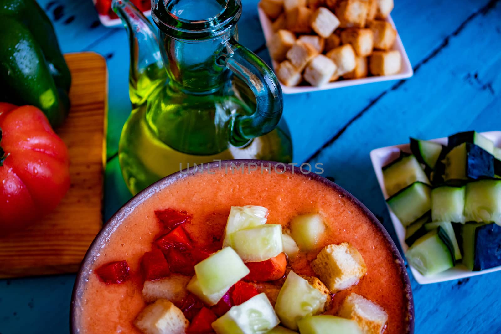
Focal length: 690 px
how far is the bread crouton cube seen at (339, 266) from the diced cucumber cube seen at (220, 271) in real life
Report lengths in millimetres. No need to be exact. 43 mm.
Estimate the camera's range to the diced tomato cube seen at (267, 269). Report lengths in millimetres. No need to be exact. 254 mm.
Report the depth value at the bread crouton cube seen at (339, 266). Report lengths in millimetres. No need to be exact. 247 mm.
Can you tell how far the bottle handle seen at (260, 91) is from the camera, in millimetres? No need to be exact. 288 mm.
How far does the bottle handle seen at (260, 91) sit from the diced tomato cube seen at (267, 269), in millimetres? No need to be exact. 77 mm.
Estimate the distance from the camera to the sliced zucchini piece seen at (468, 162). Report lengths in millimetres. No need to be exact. 347 mm.
